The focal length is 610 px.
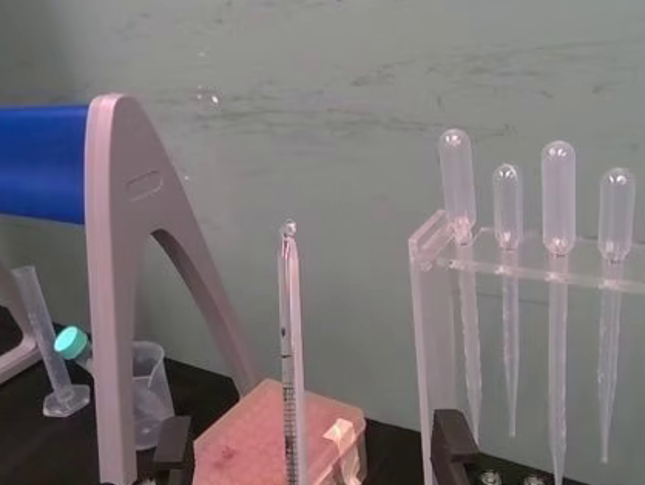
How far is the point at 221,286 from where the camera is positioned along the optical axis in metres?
0.41

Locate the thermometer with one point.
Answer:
[290, 397]

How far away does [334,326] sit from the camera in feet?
2.69

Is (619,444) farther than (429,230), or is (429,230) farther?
(619,444)

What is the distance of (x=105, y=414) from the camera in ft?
1.13

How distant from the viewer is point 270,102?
28.78 inches

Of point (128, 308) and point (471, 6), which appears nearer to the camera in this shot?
point (128, 308)

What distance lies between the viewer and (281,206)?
2.584ft

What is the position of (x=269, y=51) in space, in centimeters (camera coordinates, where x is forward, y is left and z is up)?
(70.4, 6.3, 22.4)

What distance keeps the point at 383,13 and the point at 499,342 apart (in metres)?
0.37

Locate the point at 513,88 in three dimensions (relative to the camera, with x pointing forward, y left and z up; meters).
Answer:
(0.581, -0.179, 0.145)

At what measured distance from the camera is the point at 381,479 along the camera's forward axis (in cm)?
42.1

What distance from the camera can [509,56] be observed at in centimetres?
57.1

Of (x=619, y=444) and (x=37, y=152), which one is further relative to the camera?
(x=619, y=444)

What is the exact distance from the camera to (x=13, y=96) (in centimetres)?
100.8

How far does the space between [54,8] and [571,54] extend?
0.72 meters

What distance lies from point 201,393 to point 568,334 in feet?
1.21

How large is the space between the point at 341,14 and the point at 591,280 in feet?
1.48
